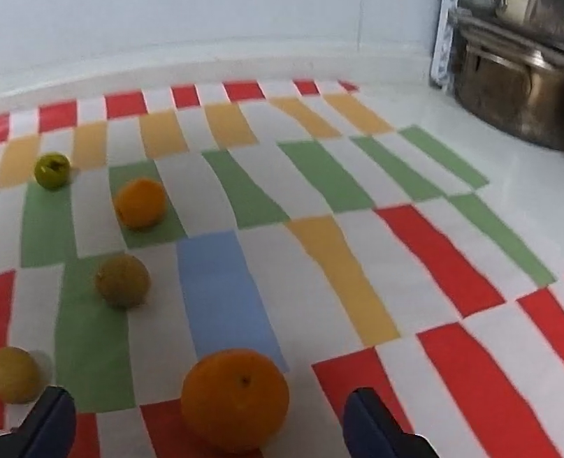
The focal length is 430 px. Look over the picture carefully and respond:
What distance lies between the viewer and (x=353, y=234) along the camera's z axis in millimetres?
281

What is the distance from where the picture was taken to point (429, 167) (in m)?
0.370

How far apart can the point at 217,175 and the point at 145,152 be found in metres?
0.077

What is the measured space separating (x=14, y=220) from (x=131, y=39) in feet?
0.861

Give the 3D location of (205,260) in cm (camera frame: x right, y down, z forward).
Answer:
(-4.4, 1.8, 24.8)

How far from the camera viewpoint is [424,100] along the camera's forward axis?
53.3 centimetres

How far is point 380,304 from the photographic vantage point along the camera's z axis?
231 millimetres

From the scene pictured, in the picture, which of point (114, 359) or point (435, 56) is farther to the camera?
point (435, 56)

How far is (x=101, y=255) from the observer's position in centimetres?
24.4

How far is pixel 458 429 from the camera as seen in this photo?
17.0cm

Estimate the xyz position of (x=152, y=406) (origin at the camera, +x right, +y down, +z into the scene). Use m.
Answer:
(-0.054, 0.076, 0.167)

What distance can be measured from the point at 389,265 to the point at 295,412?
118mm

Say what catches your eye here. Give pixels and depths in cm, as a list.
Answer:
- steel pot (525, 94): 45.1 cm
- large orange (235, 399): 14.4 cm

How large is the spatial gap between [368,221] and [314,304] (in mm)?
92

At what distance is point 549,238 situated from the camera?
30.0 cm

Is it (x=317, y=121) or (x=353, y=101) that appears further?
(x=353, y=101)

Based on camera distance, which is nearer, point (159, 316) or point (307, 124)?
point (159, 316)

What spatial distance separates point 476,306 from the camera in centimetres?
23.6
